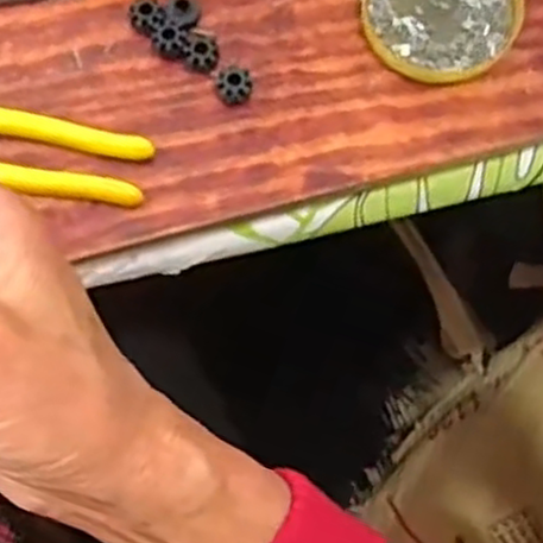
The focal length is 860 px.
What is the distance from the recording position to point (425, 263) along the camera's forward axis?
103.8 cm

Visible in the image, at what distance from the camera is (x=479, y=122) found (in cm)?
47.3

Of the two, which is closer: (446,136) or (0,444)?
(0,444)

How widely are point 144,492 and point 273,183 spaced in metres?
0.247

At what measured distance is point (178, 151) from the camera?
0.458 m

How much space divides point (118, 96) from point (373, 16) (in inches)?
5.70

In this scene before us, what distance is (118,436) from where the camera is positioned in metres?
0.227

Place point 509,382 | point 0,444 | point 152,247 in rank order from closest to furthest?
point 0,444 < point 152,247 < point 509,382

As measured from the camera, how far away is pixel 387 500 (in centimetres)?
105.1

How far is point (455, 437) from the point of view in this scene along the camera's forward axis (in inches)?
39.19

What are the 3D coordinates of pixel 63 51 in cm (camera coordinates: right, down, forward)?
(-11.5, -12.0, 47.4)

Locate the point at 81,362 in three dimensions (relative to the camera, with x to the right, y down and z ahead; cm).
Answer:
(-5.1, 2.4, 22.3)

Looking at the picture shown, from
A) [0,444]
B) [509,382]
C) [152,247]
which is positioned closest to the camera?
[0,444]

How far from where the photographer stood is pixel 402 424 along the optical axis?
1.123 m

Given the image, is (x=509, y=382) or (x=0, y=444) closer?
(x=0, y=444)

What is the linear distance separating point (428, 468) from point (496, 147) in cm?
62.2

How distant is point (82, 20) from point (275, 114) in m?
0.121

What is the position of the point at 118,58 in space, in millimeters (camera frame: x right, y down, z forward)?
(-85, -115, 474)

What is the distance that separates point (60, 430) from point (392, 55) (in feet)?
1.081

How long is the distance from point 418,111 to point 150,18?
152mm

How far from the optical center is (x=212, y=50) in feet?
1.540

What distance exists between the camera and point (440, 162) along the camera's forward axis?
471 mm
